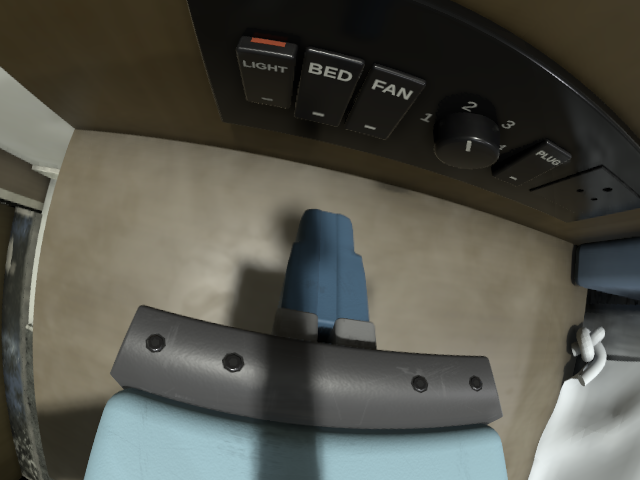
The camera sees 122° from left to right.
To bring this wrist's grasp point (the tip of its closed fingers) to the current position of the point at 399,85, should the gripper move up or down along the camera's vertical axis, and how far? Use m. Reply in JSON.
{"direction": "up", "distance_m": 0.059}

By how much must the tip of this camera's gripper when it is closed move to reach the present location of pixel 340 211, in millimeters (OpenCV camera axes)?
(16, -24, 95)

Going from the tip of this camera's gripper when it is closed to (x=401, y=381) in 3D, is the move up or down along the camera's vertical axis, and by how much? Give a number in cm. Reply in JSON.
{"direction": "down", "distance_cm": 3.1}

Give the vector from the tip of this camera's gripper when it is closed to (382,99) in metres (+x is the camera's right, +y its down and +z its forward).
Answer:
(0.025, -0.058, -0.023)

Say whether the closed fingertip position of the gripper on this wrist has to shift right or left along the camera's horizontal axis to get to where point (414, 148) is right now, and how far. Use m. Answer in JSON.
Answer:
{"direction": "right", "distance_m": 0.051}

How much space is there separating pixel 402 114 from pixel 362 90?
0.068ft

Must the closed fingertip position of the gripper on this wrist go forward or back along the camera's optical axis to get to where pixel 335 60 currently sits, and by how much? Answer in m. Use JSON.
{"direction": "back", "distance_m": 0.039}

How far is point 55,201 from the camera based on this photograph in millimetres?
189

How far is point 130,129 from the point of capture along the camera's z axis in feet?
0.65

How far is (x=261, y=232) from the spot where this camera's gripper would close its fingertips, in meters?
0.09

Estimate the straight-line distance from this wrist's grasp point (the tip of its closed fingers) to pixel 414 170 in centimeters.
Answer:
10.9

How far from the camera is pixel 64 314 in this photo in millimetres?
182

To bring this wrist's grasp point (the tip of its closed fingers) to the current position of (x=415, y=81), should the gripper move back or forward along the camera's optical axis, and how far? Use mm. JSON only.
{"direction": "back", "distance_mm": 37}

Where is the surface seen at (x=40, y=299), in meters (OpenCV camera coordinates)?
(-0.245, 0.052, 0.179)

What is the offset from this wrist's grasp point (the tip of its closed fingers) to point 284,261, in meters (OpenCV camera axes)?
(-0.025, 0.013, 0.084)

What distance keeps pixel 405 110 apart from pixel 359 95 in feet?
0.07

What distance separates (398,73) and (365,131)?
40 millimetres

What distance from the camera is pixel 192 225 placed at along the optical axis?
20.8 cm

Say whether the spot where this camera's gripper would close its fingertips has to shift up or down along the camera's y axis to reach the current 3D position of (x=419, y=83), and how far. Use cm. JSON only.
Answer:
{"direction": "up", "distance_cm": 5.9}

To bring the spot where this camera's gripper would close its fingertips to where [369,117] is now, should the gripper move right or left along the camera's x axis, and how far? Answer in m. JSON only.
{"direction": "right", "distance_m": 0.022}
